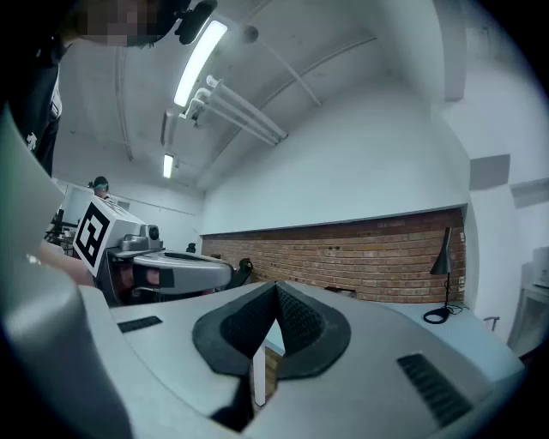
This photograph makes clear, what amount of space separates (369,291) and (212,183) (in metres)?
4.568

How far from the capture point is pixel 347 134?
1071 mm

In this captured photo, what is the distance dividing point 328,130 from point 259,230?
153.1cm

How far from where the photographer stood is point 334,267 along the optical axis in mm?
1085

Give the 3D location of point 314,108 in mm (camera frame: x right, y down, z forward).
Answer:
(517, -1544, 1453)

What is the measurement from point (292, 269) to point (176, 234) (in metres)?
4.111

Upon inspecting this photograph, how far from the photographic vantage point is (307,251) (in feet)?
4.314

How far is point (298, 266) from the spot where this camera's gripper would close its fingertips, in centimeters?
135.0

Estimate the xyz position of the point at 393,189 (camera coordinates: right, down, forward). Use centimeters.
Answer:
(84.8, -21.7, 75.0)

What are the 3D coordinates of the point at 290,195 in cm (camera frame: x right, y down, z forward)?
(14.9, -27.1, 146.5)

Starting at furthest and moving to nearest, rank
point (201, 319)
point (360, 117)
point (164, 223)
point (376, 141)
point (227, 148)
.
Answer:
point (164, 223), point (227, 148), point (360, 117), point (376, 141), point (201, 319)

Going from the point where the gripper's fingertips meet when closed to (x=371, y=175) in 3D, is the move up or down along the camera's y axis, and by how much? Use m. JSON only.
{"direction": "up", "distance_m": 0.402}

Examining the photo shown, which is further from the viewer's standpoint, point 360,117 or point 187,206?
point 187,206

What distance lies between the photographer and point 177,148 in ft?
6.976

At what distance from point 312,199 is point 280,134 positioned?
118.5cm

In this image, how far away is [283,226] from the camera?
1.441m

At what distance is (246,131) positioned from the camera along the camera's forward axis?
202.5 centimetres

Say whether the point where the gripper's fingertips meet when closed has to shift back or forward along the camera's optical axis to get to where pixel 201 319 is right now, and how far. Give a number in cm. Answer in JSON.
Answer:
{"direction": "back", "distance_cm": 6.0}

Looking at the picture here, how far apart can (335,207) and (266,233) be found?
1.060 meters

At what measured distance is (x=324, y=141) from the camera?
1.256 meters

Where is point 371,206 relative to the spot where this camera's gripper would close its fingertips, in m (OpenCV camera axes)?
(0.715, -0.147, 0.748)

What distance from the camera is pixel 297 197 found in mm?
1385

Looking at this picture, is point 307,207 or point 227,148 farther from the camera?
point 227,148

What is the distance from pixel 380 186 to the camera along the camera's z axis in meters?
0.821

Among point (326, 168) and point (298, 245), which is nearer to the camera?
point (326, 168)

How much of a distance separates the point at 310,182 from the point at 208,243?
3531 mm

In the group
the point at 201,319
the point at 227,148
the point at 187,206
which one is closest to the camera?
the point at 201,319
